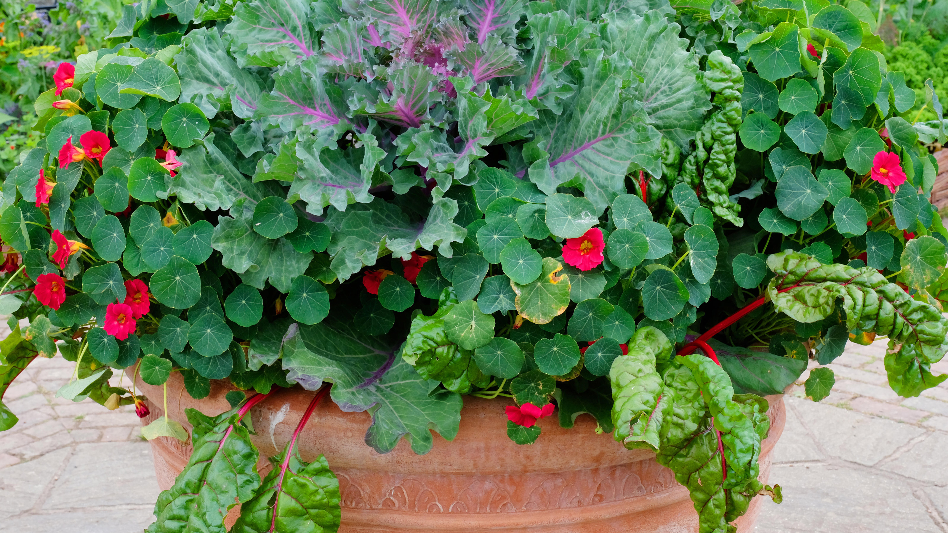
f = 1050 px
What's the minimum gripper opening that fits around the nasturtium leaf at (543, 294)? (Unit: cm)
6.0 cm
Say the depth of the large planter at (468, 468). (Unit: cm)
104.0 cm
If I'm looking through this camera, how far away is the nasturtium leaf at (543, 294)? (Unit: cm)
97.4 cm
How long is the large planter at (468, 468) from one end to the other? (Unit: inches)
24.8 in
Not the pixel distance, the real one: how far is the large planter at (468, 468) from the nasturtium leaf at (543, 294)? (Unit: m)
0.199 m
